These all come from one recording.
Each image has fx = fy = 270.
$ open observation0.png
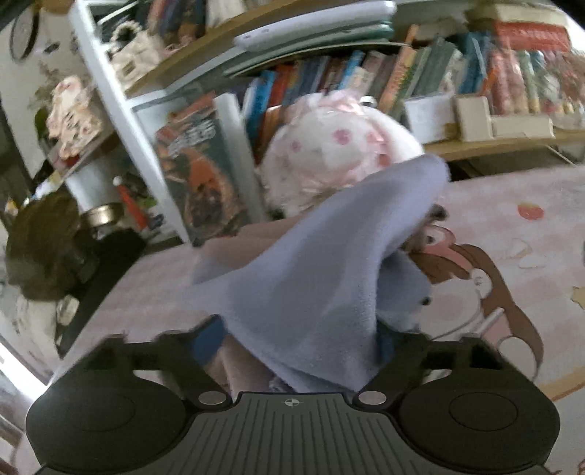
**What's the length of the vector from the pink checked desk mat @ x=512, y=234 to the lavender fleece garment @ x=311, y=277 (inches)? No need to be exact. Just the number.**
10

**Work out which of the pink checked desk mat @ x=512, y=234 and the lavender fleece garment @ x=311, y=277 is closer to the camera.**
lavender fleece garment

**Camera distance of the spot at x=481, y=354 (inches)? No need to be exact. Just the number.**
3

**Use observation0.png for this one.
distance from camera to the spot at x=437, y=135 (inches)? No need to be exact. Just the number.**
15

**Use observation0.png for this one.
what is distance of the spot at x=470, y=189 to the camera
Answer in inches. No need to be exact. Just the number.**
13

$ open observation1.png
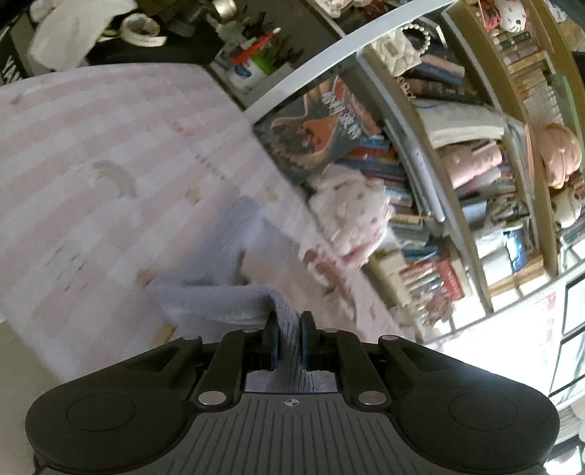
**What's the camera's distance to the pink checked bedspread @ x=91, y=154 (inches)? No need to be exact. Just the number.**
9

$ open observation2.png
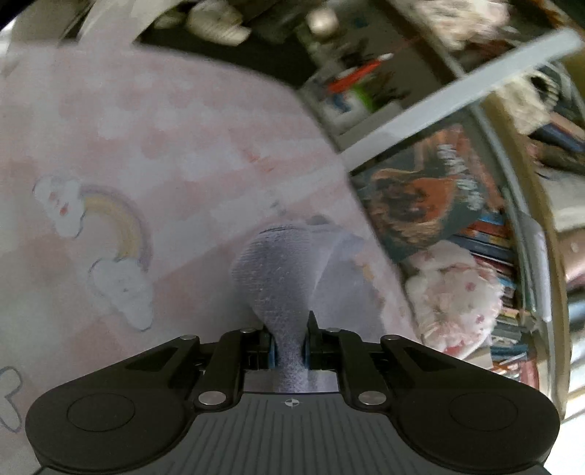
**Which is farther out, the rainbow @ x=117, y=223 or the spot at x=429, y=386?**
rainbow @ x=117, y=223

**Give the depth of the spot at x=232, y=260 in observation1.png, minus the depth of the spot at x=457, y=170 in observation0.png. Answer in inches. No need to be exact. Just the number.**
-4

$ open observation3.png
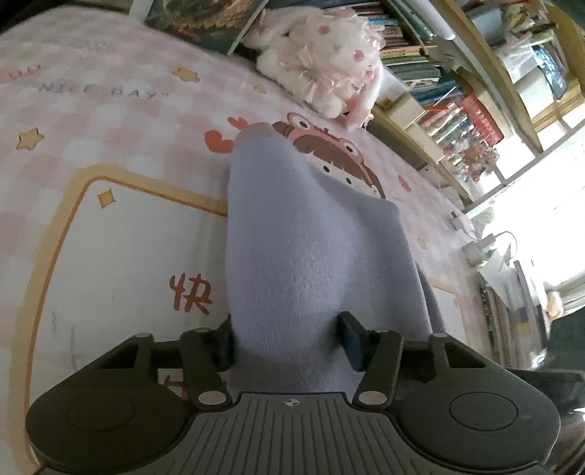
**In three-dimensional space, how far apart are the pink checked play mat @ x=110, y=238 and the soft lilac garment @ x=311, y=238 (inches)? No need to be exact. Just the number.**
5

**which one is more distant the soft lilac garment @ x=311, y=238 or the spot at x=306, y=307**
soft lilac garment @ x=311, y=238

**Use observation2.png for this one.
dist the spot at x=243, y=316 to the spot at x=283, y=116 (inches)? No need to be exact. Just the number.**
13

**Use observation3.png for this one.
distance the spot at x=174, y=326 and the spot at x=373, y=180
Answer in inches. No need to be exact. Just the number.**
14

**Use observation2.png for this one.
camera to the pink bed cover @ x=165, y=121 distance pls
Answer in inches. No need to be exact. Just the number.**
8

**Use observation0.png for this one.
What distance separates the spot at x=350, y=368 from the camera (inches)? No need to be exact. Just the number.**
5

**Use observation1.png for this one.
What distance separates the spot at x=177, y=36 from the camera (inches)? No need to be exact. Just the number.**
15

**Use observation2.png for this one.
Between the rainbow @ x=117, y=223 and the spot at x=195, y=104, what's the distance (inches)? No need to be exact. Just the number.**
6

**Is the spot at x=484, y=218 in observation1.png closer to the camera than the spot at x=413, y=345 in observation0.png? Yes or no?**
no

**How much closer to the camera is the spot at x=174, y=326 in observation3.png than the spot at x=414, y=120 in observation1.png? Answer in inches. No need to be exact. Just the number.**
16

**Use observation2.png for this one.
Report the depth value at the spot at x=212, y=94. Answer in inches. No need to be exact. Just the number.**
10

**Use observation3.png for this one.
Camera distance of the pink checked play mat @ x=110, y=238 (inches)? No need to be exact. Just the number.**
6

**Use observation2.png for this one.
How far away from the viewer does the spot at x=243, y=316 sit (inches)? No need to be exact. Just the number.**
7

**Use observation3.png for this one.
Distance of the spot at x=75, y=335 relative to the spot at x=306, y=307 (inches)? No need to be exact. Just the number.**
5

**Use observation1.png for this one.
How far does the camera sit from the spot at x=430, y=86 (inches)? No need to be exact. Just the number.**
21

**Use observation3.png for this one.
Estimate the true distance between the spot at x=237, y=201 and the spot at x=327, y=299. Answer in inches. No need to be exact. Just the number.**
3

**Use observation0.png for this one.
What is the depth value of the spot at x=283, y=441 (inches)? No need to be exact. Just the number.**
2

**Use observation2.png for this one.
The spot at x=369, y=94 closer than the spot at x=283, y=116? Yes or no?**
no

